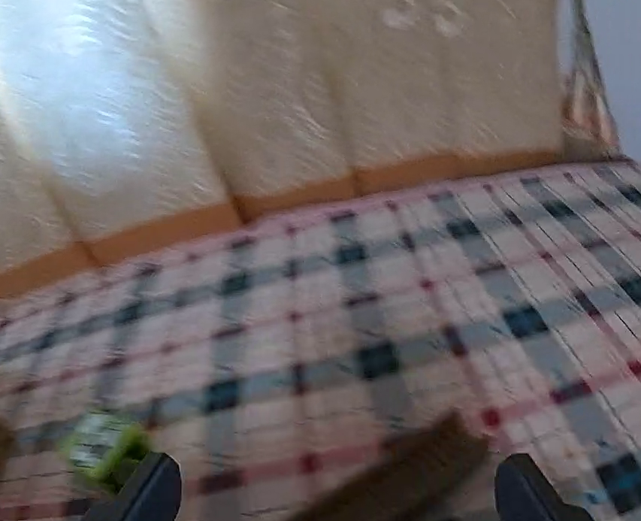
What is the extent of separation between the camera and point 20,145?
0.32m

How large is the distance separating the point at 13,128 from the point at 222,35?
0.19m

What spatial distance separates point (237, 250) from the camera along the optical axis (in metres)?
0.36

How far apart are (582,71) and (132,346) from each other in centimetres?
47.6

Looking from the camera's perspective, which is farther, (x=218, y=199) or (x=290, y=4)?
(x=218, y=199)

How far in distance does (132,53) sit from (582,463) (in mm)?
370

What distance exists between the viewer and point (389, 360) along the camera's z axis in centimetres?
23.1

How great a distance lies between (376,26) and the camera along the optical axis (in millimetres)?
315

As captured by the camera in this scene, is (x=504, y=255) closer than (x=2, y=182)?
Yes

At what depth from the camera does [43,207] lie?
359 millimetres

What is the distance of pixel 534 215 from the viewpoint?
326 millimetres

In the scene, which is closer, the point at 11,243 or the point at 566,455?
the point at 566,455

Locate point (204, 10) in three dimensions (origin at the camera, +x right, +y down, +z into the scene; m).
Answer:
(-0.086, -0.188, 0.301)

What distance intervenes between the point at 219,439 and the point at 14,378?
206 mm

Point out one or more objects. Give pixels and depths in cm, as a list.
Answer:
- comb [379, 489]: 15.6 cm
- cube [104, 446]: 17.8 cm

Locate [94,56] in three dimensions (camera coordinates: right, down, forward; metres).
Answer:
(-0.166, -0.158, 0.292)

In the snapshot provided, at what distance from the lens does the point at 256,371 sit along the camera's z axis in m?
0.24

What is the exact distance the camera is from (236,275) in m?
0.34
